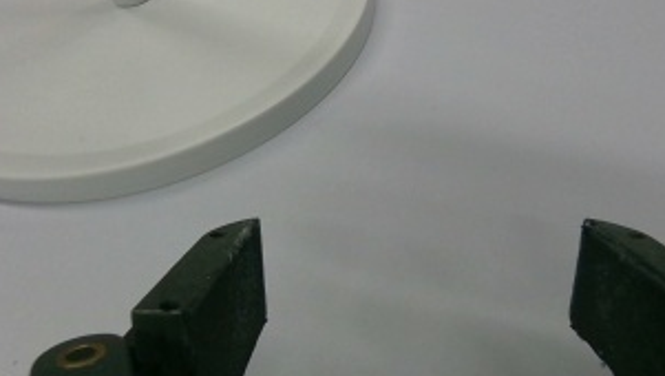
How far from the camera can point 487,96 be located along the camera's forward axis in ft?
0.557

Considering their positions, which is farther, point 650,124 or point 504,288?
point 650,124

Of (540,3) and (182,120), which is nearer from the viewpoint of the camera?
(182,120)

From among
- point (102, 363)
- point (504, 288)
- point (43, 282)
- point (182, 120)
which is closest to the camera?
point (102, 363)

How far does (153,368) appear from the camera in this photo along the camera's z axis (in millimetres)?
65

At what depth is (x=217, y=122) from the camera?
6.44 inches

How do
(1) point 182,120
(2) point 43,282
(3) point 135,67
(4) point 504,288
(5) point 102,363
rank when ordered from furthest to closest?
1. (3) point 135,67
2. (1) point 182,120
3. (2) point 43,282
4. (4) point 504,288
5. (5) point 102,363

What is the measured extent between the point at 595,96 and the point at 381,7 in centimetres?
9.6

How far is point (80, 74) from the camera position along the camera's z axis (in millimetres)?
192

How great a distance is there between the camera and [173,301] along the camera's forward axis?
6.7cm

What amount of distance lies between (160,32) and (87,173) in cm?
7.3

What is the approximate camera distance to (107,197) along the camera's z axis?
0.529 ft

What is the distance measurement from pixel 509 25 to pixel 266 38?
0.097m

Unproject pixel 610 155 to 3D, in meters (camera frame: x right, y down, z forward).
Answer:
(0.089, -0.010, 0.147)

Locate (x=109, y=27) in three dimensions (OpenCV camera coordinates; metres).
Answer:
(-0.090, -0.065, 0.209)

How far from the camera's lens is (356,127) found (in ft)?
0.552

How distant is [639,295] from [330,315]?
0.250ft

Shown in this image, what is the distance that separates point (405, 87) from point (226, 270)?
0.120 metres

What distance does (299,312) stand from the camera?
0.422 feet

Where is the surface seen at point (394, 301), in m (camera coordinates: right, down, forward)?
(0.017, 0.031, 0.127)

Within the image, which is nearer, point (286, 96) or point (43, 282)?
point (43, 282)

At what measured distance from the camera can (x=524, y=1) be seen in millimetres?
202

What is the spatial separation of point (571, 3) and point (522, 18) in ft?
0.078
